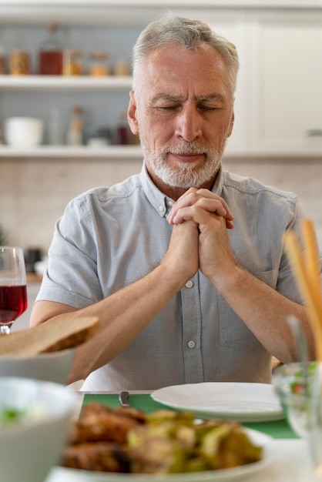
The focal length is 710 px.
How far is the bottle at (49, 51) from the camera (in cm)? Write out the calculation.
Endpoints: (50, 22), (50, 75)
True span ≈ 28.2 cm
Apparent span = 75 − 22 = 53 px
Depth = focal length × true span ÷ apparent span = 710 × 28.2 ÷ 53 = 377.8 cm
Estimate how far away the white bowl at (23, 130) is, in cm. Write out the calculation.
Endpoints: (4, 131), (43, 131)
True span ≈ 20.5 cm
Apparent span = 43 − 4 = 39 px
Depth = focal length × true span ÷ apparent span = 710 × 20.5 ÷ 39 = 373.2 cm
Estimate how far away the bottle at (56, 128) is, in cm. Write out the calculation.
Endpoints: (54, 106), (56, 145)
True span ≈ 21.1 cm
Apparent span = √((56 − 54)² + (145 − 106)²) = 39 px
Depth = focal length × true span ÷ apparent span = 710 × 21.1 ÷ 39 = 384.1 cm
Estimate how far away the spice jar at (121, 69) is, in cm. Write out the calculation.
Endpoints: (113, 68), (130, 68)
True span ≈ 9.2 cm
Apparent span = 130 − 113 = 17 px
Depth = focal length × true span ÷ apparent span = 710 × 9.2 ÷ 17 = 384.2 cm
